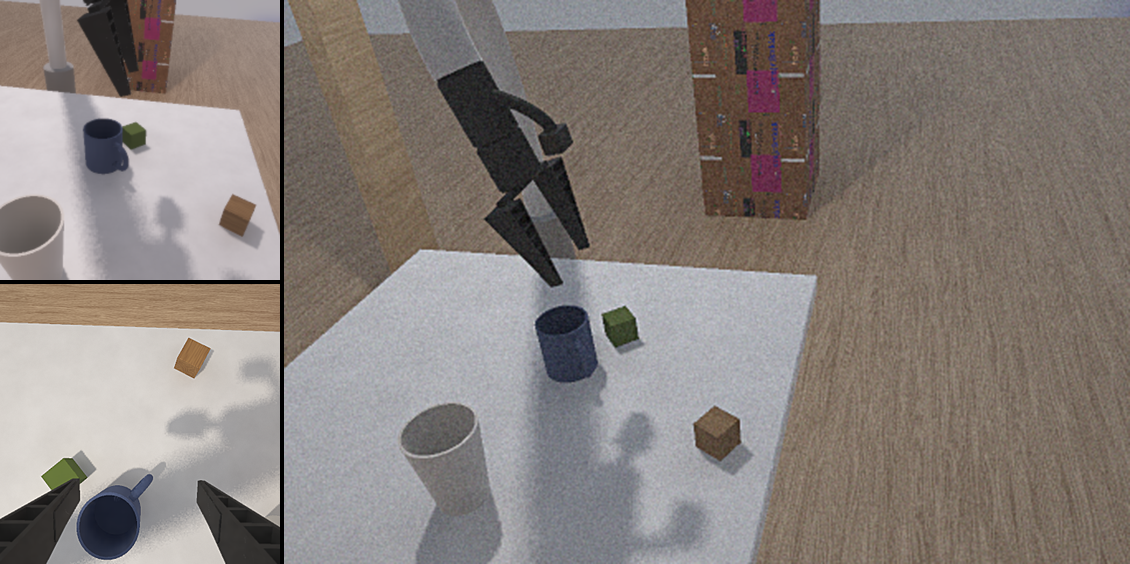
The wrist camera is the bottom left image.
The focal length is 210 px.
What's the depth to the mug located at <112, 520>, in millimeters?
300 mm
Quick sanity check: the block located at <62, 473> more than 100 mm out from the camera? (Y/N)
Y
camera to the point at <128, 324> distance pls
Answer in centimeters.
104.6 cm
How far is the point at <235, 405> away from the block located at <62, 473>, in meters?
0.273 m
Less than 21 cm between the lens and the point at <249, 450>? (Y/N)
N
